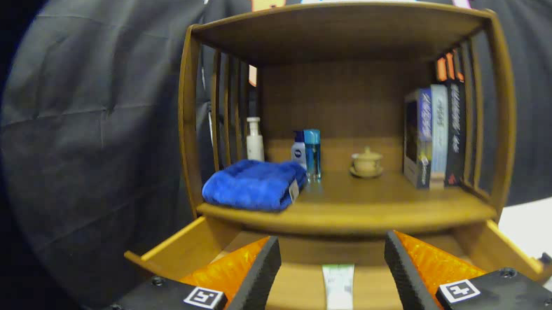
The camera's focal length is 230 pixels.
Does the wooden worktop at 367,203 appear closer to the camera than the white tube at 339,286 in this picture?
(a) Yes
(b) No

b

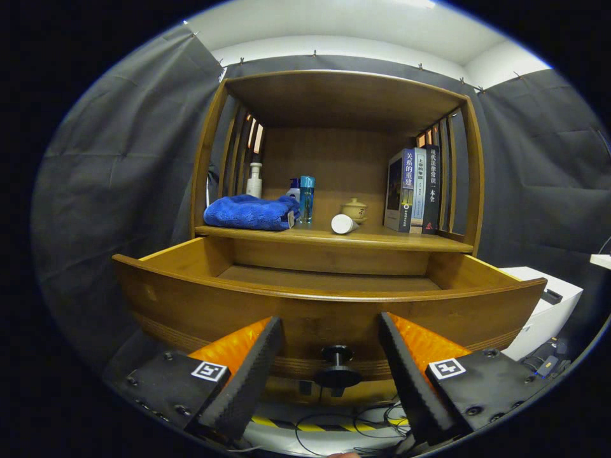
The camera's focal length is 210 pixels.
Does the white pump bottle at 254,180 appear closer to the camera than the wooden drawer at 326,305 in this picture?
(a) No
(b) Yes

a

